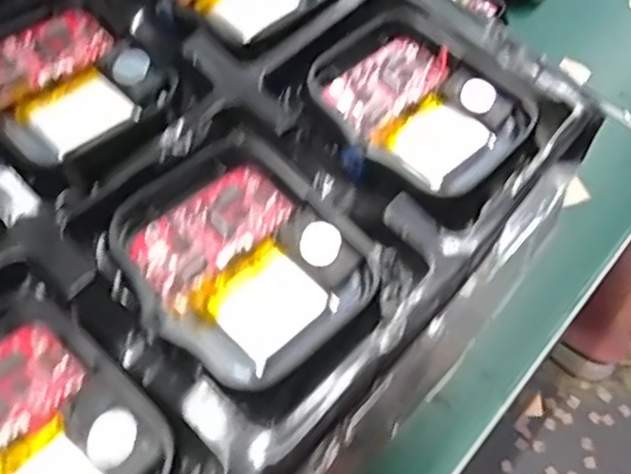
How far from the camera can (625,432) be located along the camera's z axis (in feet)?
3.20

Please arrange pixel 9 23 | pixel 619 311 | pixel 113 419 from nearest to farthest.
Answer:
1. pixel 113 419
2. pixel 9 23
3. pixel 619 311

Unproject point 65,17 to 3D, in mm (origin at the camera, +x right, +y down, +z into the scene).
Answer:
(-55, -48, 142)

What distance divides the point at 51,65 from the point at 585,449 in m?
1.00

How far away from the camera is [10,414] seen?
102 millimetres

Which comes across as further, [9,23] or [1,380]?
[9,23]

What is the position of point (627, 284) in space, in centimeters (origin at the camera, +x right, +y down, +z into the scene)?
(43.4, 6.6, 90.6)

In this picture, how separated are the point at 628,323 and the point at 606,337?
0.04 m

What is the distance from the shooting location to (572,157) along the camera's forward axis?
0.14 m

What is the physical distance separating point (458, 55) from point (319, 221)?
0.171ft

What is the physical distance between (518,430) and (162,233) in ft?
3.08

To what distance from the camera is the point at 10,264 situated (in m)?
0.11

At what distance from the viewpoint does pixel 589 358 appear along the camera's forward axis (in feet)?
3.24

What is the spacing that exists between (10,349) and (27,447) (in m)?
0.02

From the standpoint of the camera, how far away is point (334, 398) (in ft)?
0.34

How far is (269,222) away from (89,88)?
0.05 meters

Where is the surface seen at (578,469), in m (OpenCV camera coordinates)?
(0.379, 0.334, 0.935)

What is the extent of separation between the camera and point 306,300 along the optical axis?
11.8cm

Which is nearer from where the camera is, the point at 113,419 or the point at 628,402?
the point at 113,419

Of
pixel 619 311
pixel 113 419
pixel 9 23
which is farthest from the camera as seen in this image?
pixel 619 311

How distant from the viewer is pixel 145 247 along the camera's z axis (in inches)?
4.59

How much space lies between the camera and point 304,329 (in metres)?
0.12
